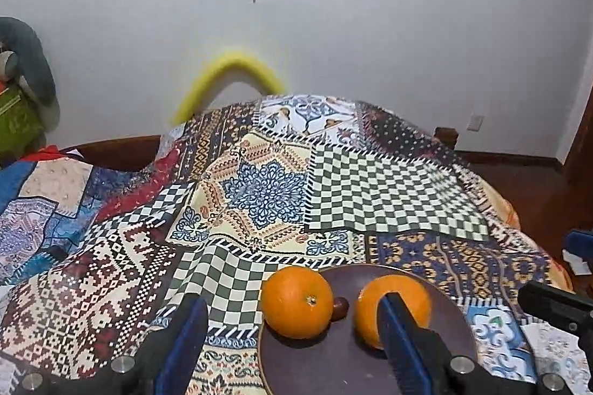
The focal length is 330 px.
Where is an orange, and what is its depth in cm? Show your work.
Location: (294, 296)
Edges: (296, 266), (296, 339)
Apparent span = 339 - 266 = 73 px
True span ≈ 6.2 cm
Depth = focal length × true span / apparent span = 330 × 6.2 / 73 = 28.0 cm
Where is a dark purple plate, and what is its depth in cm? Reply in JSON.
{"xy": [334, 386], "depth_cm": 24.7}
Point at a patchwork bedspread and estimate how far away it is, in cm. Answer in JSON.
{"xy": [253, 189], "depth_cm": 46.9}
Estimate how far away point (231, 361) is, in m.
0.261
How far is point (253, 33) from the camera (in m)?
1.213
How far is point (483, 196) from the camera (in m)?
0.540
